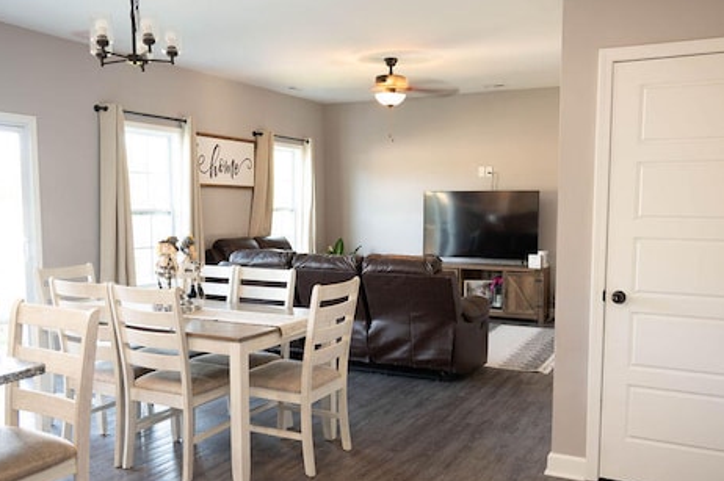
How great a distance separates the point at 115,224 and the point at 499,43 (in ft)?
11.8

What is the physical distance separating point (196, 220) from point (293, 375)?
3498 mm

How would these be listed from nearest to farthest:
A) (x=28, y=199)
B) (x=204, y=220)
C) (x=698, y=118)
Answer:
(x=698, y=118)
(x=28, y=199)
(x=204, y=220)

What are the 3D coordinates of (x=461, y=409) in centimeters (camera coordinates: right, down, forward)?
(68, 116, 434)

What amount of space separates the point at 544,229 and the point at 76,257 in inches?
209

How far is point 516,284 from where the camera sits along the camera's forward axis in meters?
7.53

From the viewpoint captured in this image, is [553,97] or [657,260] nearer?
[657,260]

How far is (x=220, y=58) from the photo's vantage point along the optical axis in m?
6.06

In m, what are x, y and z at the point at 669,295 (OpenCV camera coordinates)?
(1.46, 0.26, 3.02)

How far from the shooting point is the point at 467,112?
8.27 metres

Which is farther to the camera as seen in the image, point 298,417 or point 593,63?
point 298,417

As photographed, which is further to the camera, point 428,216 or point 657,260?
point 428,216

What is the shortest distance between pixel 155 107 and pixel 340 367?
12.1ft

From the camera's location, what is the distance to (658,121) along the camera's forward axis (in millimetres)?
3011

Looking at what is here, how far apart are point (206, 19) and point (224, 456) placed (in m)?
3.07

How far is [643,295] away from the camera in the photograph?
10.1ft

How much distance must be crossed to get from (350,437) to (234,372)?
1.02 meters

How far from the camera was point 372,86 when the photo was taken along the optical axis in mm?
7565

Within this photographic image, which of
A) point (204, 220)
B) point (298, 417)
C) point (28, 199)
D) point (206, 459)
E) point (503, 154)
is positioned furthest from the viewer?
point (503, 154)

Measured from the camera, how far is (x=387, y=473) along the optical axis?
329cm

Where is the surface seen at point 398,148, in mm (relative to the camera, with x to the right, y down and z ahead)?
(496, -1237, 8709)

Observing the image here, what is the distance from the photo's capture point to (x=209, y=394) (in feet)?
10.8

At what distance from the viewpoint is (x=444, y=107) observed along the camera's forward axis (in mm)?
8405
